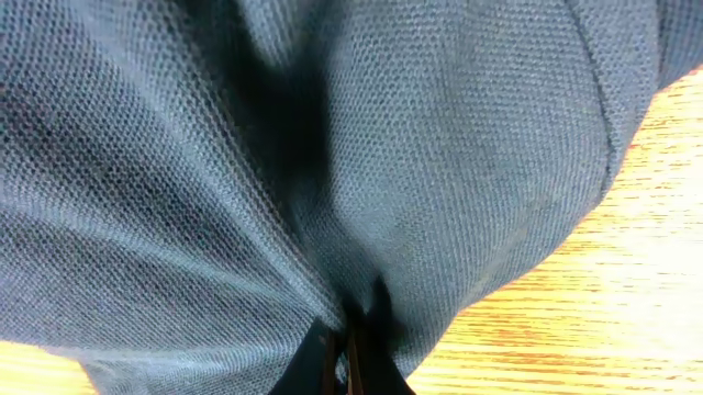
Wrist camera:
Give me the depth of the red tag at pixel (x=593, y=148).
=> not in the image
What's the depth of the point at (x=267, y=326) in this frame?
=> 10.9 centimeters
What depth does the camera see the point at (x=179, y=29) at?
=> 7.8 centimeters
